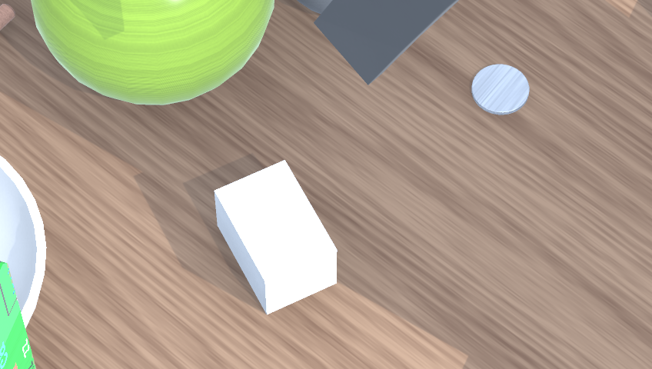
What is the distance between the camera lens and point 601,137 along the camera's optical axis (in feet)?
2.472

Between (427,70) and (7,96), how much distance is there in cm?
14.9

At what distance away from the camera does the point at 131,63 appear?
0.710m

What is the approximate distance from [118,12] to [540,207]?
15.9 cm

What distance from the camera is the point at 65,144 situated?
0.752 meters

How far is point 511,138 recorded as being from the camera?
753 mm

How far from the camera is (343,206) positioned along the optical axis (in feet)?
2.427

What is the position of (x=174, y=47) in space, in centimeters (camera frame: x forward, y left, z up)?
(70.6, 4.9, 4.5)

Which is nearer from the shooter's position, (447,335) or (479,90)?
(447,335)

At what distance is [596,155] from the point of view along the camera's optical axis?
75.0 cm

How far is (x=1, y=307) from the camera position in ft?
1.785

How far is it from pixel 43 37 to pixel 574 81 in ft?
0.614

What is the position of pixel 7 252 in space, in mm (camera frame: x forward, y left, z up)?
(716, 106, -23)

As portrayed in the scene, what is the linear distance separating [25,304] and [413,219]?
13.9 cm

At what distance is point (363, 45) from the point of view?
51.6 centimetres

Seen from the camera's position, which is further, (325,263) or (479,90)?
(479,90)

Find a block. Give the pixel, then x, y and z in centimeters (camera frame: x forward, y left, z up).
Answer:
(276,237), at (70.6, 1.6, -1.7)
